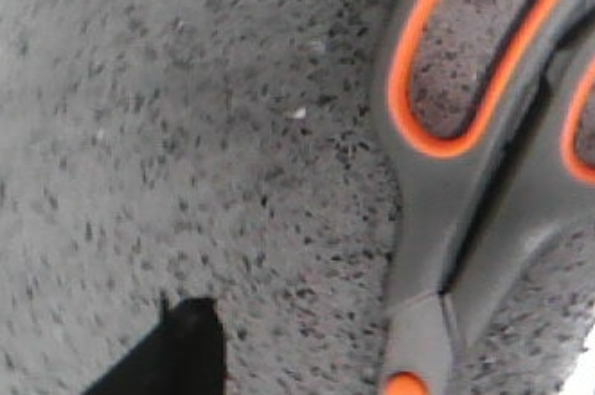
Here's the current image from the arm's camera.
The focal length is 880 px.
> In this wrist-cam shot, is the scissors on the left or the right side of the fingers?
Right.
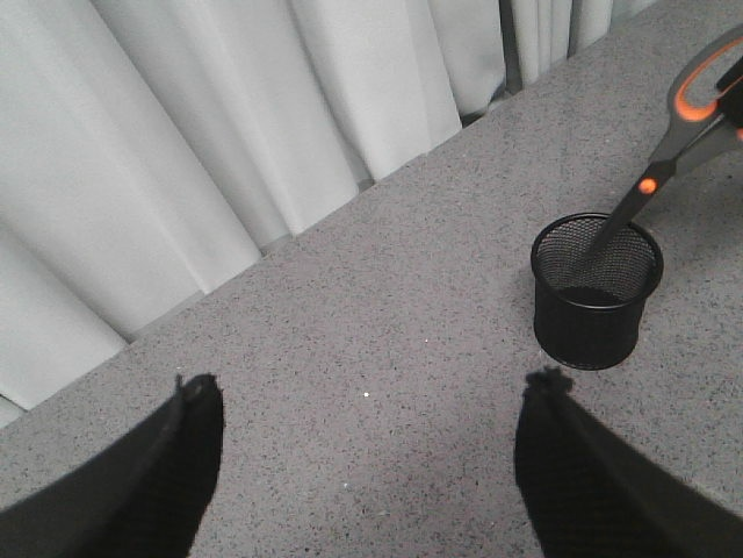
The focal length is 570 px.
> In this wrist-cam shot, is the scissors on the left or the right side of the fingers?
Right.
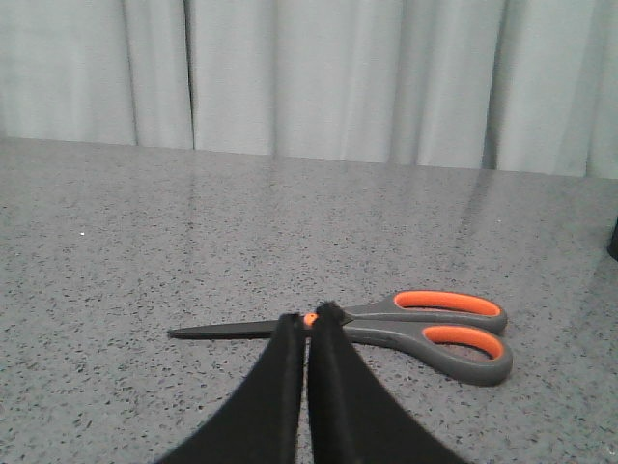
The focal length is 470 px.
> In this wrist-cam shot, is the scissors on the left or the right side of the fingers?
Right.
